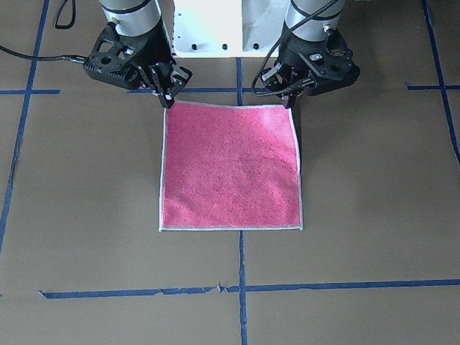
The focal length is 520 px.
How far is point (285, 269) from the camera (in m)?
0.848
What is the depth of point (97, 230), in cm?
86.2
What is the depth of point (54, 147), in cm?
92.4
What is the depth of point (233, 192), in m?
0.895
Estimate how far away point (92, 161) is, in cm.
91.9
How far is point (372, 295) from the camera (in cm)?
84.1
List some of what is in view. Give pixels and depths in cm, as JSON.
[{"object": "pink towel", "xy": [224, 168], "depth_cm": 91.8}]
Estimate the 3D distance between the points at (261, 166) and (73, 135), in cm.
34.5
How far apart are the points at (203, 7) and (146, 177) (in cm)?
40.0
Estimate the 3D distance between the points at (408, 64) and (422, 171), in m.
0.246
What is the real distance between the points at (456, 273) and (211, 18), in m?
0.685
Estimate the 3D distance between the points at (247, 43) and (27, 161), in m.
0.464
